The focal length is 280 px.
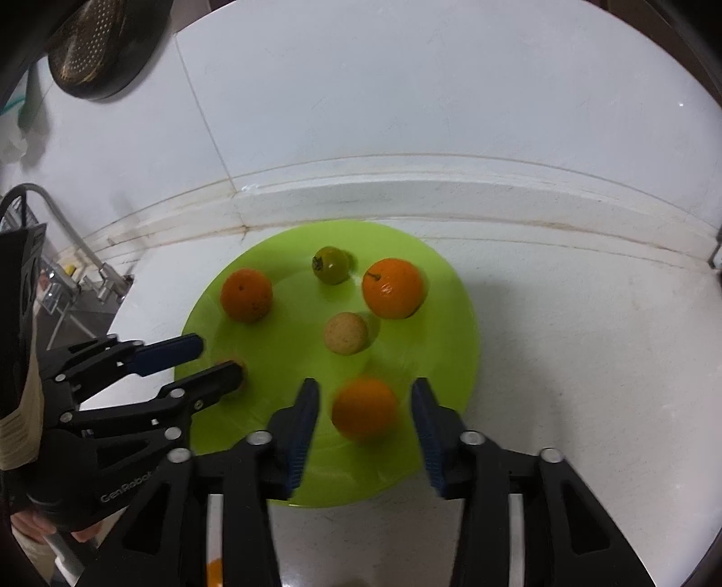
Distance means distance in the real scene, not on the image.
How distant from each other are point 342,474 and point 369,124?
251 millimetres

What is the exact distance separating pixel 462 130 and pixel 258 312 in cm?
21.9

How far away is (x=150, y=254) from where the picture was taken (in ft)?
1.032

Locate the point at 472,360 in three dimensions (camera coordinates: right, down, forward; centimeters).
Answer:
(6.1, 2.8, 14.9)

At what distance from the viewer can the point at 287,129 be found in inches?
8.01

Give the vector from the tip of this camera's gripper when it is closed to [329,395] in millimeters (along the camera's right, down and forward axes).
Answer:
(-23, 16, 36)

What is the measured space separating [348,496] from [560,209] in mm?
294

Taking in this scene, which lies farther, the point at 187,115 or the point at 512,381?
the point at 187,115

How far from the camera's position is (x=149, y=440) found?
0.075m

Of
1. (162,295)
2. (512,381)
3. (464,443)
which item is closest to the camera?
(464,443)

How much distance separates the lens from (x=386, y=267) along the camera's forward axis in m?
0.170

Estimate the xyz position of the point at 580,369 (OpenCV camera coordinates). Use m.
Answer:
(0.153, 0.041, 0.150)

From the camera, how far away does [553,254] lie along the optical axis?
210mm

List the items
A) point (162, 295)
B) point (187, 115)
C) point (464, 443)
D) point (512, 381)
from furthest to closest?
point (162, 295) → point (187, 115) → point (512, 381) → point (464, 443)

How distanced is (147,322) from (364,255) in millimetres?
243

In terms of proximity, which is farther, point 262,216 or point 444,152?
point 262,216

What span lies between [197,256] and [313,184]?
164mm

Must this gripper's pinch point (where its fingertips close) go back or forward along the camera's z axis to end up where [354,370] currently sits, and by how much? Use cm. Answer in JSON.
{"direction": "forward", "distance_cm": 4.3}

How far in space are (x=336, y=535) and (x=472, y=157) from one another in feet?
0.975

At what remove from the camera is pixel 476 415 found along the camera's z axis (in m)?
0.149

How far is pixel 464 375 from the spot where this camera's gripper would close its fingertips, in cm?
5.7

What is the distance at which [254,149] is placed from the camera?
0.221m

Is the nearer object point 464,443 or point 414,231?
point 464,443

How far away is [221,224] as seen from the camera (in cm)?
28.7

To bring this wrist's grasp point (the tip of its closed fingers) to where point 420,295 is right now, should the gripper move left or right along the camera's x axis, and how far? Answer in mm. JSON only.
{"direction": "right", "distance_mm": 33}

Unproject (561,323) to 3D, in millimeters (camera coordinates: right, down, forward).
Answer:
(148, 9, 173)

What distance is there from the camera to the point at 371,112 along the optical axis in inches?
7.33
